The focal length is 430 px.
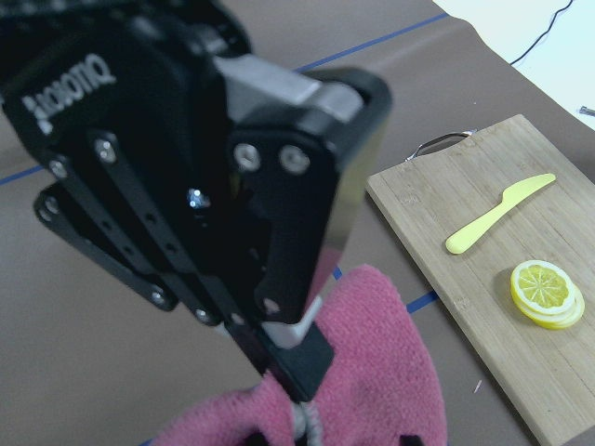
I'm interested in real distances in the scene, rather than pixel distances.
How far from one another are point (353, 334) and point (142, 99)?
0.372 feet

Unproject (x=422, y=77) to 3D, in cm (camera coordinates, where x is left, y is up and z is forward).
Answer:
(-18.6, 21.6, 64.5)

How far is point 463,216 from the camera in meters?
0.50

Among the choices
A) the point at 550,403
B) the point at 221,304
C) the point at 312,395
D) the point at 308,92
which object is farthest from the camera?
the point at 550,403

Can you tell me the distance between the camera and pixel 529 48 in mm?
825

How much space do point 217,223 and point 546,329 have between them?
42.5cm

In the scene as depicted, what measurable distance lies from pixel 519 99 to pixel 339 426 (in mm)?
598

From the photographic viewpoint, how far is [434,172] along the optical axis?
532 mm

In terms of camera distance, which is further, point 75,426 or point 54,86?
point 75,426

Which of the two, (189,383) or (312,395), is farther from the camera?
(189,383)

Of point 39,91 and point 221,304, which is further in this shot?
point 221,304

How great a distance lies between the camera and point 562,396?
1.286ft

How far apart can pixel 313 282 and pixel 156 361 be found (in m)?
0.39

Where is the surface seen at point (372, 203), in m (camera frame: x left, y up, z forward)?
(-0.091, 0.023, 0.531)

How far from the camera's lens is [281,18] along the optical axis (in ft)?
2.43

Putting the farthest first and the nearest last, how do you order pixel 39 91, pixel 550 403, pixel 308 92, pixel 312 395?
pixel 550 403 > pixel 312 395 > pixel 39 91 > pixel 308 92

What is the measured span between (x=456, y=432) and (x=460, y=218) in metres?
0.23

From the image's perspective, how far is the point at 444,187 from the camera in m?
0.52

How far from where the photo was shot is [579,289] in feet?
1.46

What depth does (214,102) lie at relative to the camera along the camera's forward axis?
0.09m

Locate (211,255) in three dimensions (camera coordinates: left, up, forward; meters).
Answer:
(0.023, -0.009, 0.114)

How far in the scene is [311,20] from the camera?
2.408ft

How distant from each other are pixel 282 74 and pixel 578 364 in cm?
45.0
